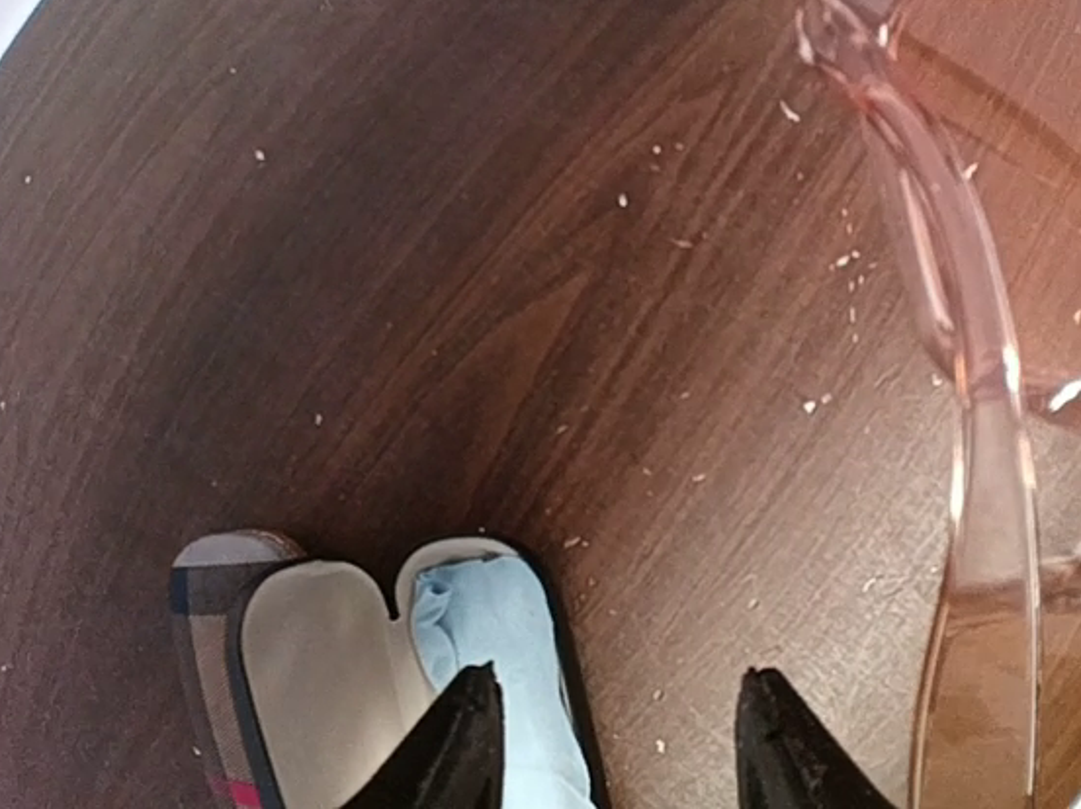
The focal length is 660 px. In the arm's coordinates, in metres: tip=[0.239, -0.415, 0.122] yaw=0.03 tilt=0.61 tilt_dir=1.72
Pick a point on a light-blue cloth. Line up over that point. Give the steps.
Light-blue cloth: pixel (481, 612)
Spot straight below the gripper: (649, 587)
Gap right in the picture ≈ -0.051 m
Gap up in the picture ≈ -0.008 m
Picture right, in the arm's axes = (cos(yaw), sin(yaw)) = (cos(0.03), sin(0.03)) = (1.000, 0.030)
Picture up, in the arm's axes = (-sin(yaw), cos(yaw)) = (-0.030, 1.000)
Move = gap right × picture right + gap up × picture up = -0.051 × (1.000, 0.030) + (-0.008) × (-0.030, 1.000) = (-0.051, -0.010) m
Target = tip + move = (0.239, -0.415) + (-0.051, -0.010) = (0.188, -0.425) m
Length of the move = √((-0.051)² + (-0.010)²) = 0.052 m
Lined up already (within 0.02 m)? 0.052 ≥ 0.02, so no
